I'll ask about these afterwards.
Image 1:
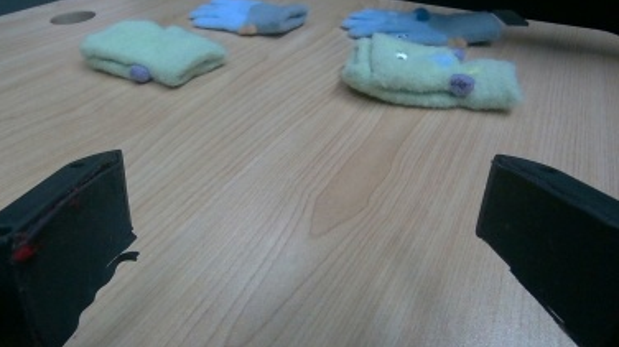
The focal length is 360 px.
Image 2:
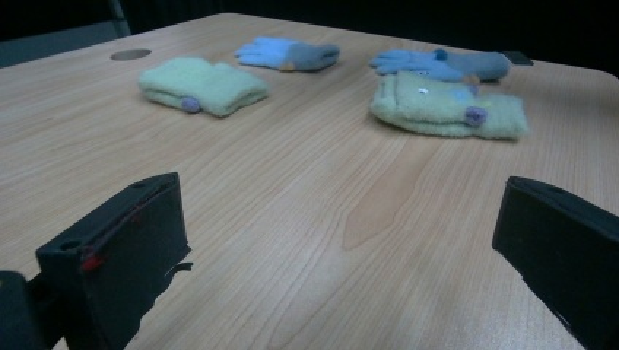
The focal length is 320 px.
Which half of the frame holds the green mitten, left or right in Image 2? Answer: right
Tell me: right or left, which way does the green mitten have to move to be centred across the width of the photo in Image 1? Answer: left
